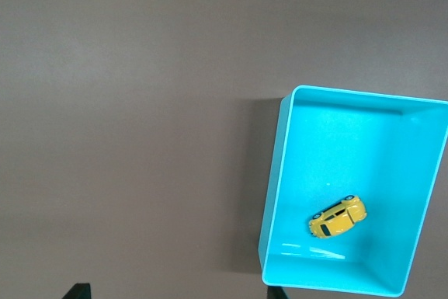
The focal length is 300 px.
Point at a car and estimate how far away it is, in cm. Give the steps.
Pixel: (340, 217)
Opposite edges: (312, 233), (363, 203)
Span in the image = √((363 - 312)² + (233 - 203)²) = 59 px
True span ≈ 10.5 cm
Distance = focal length · true span / span in the image = 300 · 10.5 / 59 = 53.4 cm
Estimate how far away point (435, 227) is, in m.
0.574
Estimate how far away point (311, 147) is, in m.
0.547
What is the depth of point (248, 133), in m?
0.542
